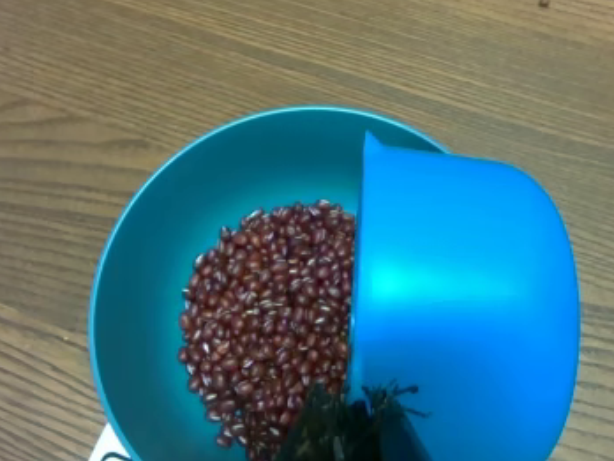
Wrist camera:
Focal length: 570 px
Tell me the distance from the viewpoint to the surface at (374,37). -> around 0.388 metres
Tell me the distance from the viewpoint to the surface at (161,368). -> around 0.253 metres
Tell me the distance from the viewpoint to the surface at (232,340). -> around 0.264 metres
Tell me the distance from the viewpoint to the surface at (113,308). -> around 0.229 metres
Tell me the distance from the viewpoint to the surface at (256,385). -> around 0.254 metres
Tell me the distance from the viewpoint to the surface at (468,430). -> around 0.107 metres
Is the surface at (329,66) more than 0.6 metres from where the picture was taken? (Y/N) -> N
